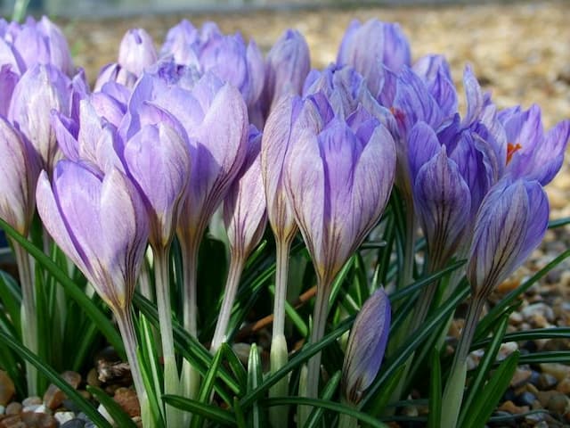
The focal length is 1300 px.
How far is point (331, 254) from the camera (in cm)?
28.0
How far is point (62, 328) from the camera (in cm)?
34.8
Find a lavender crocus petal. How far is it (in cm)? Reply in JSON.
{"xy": [275, 165], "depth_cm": 28.0}
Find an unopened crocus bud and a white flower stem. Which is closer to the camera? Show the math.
Unopened crocus bud: pixel (97, 226), depth ≈ 27.4 cm
White flower stem: pixel (28, 315), depth ≈ 33.1 cm
Depths: 27.4 < 33.1
Closer to the camera: unopened crocus bud
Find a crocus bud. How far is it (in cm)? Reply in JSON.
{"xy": [337, 180], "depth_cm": 27.3}
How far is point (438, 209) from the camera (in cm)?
30.0
